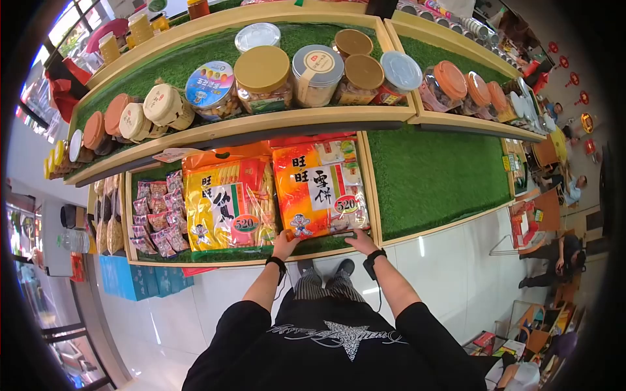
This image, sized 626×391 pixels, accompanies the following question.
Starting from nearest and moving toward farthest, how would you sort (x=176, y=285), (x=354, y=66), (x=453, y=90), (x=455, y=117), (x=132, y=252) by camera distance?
(x=354, y=66) → (x=453, y=90) → (x=455, y=117) → (x=132, y=252) → (x=176, y=285)

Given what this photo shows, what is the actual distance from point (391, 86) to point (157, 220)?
920 millimetres

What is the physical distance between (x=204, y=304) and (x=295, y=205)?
1.176 metres

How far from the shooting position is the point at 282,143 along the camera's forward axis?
739 millimetres

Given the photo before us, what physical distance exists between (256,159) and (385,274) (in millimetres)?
591

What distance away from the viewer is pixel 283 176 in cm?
71.3

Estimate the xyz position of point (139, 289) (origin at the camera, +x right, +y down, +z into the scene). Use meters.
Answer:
(-0.896, 0.512, 0.652)

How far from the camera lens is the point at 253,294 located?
0.372m

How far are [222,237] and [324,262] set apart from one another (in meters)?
0.843

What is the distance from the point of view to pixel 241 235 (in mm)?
688

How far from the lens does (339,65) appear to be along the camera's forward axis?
274 mm

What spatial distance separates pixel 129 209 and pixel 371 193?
3.711 feet

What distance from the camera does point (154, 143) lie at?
1.090 ft

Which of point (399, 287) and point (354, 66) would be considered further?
point (399, 287)

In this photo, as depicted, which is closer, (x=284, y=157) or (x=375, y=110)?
(x=375, y=110)

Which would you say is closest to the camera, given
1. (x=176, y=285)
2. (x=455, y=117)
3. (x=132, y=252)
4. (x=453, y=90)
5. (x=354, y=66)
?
(x=354, y=66)

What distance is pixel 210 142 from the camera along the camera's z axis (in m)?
0.403

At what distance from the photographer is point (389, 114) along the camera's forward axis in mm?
391

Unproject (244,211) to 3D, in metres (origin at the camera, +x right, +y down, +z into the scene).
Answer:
(-0.244, 0.075, 0.700)

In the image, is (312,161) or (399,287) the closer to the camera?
(399,287)

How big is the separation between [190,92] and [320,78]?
24.0 centimetres

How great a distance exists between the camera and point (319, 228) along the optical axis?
27.59 inches

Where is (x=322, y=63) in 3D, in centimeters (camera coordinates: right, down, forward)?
(1.8, -20.2, 26.8)
